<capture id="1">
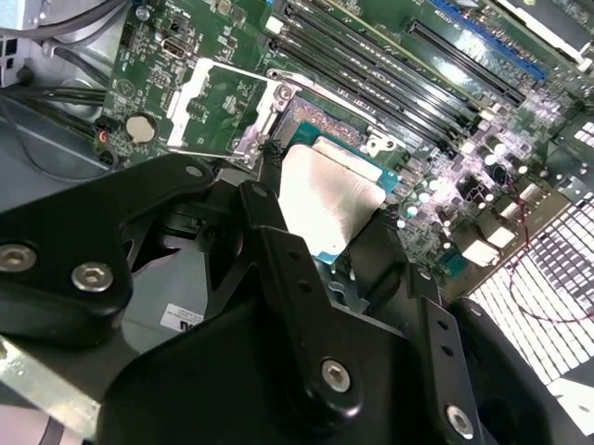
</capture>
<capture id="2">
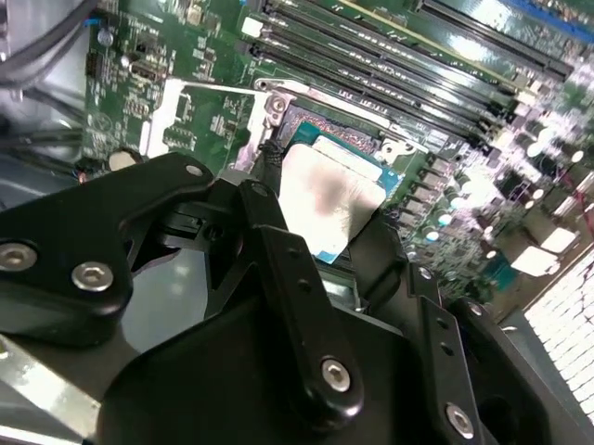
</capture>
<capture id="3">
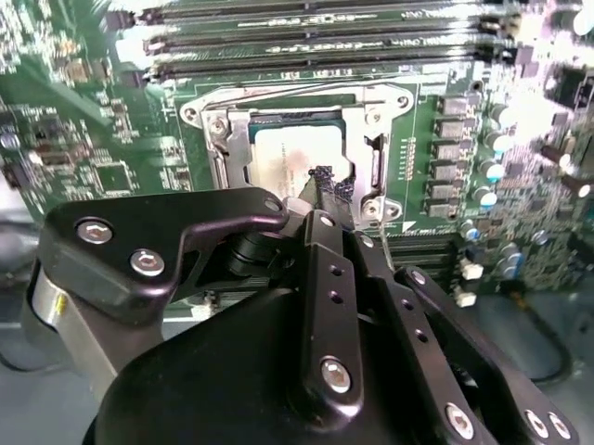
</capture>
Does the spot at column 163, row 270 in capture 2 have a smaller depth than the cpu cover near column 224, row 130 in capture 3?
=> No.
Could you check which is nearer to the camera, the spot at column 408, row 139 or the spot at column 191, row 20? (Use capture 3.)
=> The spot at column 191, row 20.
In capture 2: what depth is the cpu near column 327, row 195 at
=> Roughly 0.145 m.
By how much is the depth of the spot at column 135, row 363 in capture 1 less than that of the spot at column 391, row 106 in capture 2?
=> 0.150 m.
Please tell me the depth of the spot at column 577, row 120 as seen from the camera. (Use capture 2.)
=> Roughly 0.209 m.
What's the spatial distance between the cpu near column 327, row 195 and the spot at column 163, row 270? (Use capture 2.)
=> Roughly 0.139 m.
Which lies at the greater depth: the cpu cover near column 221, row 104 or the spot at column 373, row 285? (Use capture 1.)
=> The cpu cover near column 221, row 104.
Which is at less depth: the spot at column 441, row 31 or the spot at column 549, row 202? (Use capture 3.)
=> The spot at column 441, row 31.
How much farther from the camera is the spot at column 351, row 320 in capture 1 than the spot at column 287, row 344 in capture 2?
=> 0.022 m.
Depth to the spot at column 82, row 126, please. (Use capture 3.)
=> Roughly 0.168 m.
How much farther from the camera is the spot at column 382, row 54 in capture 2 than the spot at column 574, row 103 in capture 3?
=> 0.041 m.
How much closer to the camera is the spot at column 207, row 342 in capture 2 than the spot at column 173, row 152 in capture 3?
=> 0.110 m.
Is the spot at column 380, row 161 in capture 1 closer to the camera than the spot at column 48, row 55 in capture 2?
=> No.
